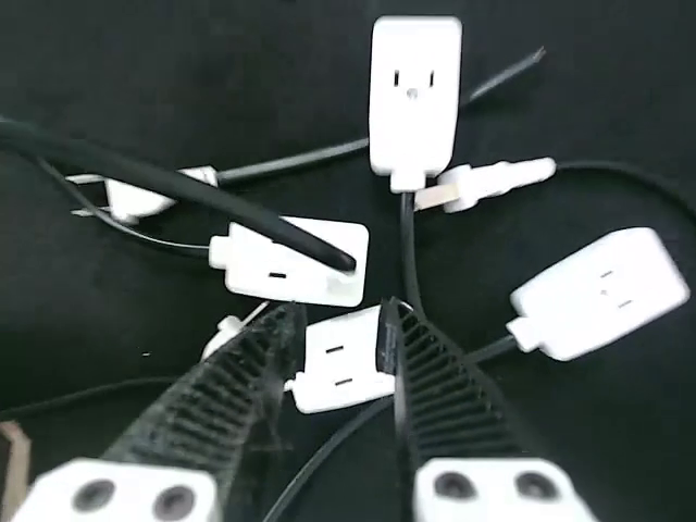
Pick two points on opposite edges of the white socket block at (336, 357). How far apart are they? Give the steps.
Physical size ≈ 3.1 cm
Opposite edges: (326, 320), (349, 406)
Apparent size = √((349 − 326)² + (406 − 320)²) = 89 px
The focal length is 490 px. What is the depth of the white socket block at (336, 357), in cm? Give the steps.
Distance from the camera = focal length × physical size / apparent size = 490 × 3.1 / 89 = 17.1 cm
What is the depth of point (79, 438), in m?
0.192
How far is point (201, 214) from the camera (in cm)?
19.2
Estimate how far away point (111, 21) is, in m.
0.196
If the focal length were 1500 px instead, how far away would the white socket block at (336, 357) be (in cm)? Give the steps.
Distance from the camera = focal length × physical size / apparent size = 1500 × 3.1 / 89 = 52.2 cm
